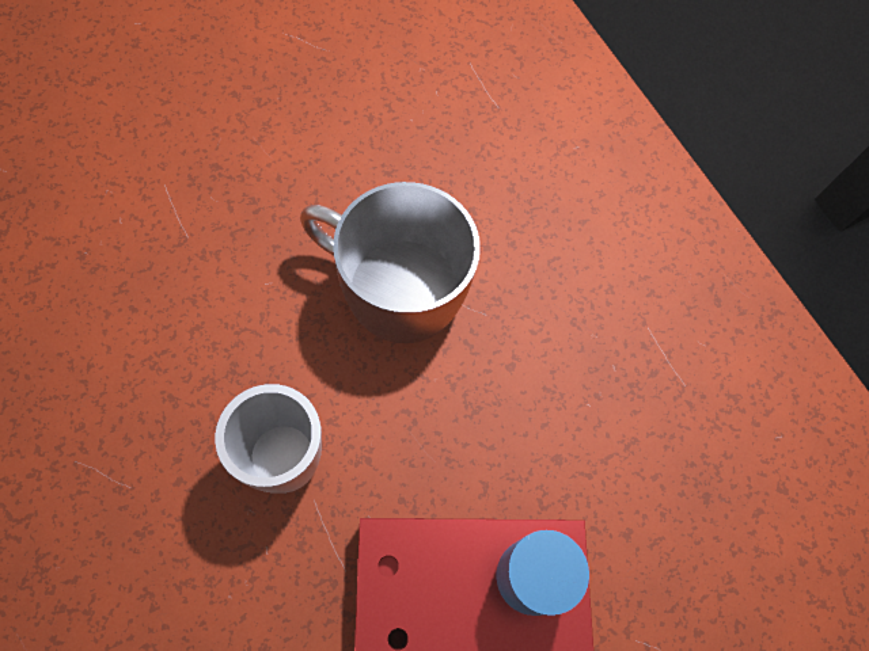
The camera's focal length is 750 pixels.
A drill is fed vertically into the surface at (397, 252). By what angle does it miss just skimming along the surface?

90 degrees

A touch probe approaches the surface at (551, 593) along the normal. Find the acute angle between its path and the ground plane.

90 degrees

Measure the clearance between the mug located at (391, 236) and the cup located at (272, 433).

6.5cm

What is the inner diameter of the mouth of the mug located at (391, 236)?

8.3cm

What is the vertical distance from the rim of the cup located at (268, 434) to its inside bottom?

5.8cm

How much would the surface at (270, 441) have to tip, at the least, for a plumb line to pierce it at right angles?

0 degrees

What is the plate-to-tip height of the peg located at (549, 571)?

4.8cm

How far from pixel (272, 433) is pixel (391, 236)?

15.6cm

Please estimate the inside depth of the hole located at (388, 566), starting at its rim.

0.9cm

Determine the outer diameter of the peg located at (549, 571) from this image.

4.2cm

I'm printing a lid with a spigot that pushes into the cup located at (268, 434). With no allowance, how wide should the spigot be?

4.8cm

